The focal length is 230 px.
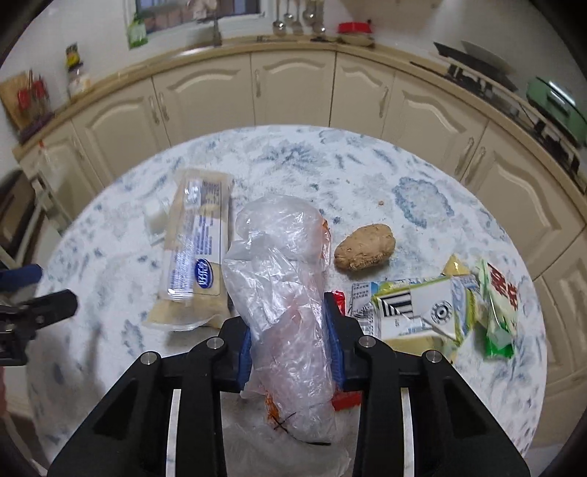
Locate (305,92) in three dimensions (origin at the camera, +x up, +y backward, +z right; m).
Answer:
(0.753, -0.966, 0.089)

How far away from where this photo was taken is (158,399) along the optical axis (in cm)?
4.9

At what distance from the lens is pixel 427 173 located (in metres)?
0.231

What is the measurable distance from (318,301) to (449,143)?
29.34 inches

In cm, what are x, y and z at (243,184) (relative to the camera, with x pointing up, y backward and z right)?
(5.5, -21.0, -4.2)

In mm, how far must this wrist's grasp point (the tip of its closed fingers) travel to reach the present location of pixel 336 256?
47

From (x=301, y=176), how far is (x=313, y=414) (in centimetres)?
19.9

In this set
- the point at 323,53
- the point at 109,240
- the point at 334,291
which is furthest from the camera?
the point at 323,53

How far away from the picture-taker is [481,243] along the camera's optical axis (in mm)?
168

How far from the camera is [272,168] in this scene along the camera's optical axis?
0.226m

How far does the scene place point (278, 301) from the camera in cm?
8.7

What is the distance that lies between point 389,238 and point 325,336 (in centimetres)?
9.0

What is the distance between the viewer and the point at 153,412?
4.3 centimetres

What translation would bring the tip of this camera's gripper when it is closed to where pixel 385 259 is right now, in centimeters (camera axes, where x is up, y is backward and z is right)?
(2.4, -1.3, 6.4)

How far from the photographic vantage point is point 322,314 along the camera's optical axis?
89mm

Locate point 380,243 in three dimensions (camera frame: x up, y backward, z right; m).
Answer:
(-0.001, -0.141, 0.060)

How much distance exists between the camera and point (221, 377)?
0.062 meters

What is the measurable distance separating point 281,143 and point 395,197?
14.7cm

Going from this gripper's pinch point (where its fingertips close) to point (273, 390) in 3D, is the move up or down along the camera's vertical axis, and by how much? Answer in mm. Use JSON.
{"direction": "down", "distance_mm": 20}

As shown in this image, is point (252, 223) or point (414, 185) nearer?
point (252, 223)

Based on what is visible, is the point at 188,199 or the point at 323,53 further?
the point at 323,53

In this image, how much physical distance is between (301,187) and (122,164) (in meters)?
1.127

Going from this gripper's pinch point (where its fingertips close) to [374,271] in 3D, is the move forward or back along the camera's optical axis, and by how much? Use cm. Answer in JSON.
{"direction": "forward", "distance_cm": 2.5}

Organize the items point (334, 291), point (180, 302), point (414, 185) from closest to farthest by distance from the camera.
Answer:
point (180, 302) → point (334, 291) → point (414, 185)

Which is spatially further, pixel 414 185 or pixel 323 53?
pixel 323 53

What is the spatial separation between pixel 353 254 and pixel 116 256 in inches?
7.71

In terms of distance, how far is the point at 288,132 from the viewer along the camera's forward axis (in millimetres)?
273
